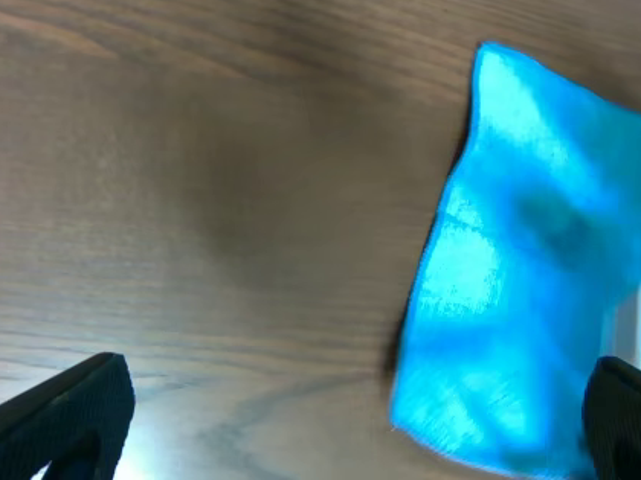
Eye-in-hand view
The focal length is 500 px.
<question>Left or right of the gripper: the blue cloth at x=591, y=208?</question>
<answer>In this image, the blue cloth sits on the gripper's right.</answer>
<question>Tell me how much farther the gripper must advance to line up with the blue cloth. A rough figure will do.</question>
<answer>Along the tool axis, the blue cloth sits beyond the tool tip by 0.27 metres.</answer>
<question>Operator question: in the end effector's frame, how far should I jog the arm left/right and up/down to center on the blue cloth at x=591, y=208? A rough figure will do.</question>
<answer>To line the gripper up with the blue cloth at x=591, y=208 in its own frame, it should move 0.18 metres to the right and 0.10 metres down.</answer>
